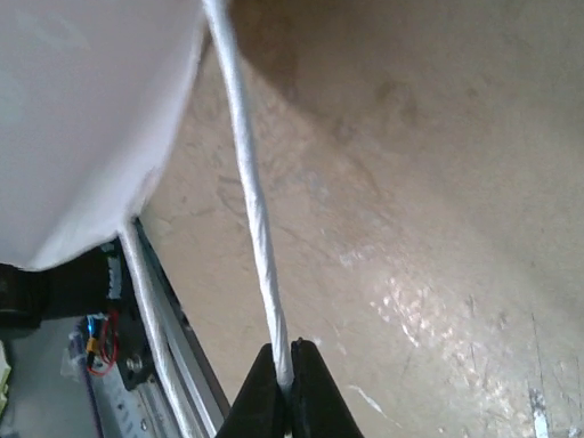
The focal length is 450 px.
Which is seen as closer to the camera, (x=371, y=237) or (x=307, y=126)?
(x=371, y=237)

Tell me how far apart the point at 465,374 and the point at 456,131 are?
0.100 meters

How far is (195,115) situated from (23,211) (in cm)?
20.2

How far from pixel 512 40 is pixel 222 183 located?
0.189 metres

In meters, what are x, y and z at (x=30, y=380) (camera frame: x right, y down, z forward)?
(-0.344, 0.212, 0.578)

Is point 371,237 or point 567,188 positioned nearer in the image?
point 567,188

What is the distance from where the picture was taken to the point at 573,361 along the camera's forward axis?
0.512ft

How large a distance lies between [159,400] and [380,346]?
0.218 meters

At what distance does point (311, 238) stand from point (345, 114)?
0.068 m

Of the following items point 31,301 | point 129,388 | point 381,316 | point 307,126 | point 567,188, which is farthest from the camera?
point 129,388

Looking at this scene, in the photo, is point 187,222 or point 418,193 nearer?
point 418,193

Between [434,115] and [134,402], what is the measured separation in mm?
333

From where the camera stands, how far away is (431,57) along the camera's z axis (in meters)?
0.196

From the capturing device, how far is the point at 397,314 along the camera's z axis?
8.08 inches

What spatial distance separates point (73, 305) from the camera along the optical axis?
36.2 centimetres

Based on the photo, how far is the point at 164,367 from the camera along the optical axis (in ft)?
1.117

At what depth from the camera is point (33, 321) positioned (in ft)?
1.086

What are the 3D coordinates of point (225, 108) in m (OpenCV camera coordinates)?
(-0.045, -0.075, 0.301)

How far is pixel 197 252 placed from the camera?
0.320 meters

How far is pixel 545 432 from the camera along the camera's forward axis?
161 mm

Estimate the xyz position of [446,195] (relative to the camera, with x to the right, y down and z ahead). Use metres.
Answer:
(0.065, -0.010, 0.190)

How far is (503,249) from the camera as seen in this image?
0.568 feet

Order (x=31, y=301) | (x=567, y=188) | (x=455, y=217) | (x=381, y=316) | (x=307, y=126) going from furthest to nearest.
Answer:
(x=31, y=301) > (x=307, y=126) > (x=381, y=316) > (x=455, y=217) > (x=567, y=188)
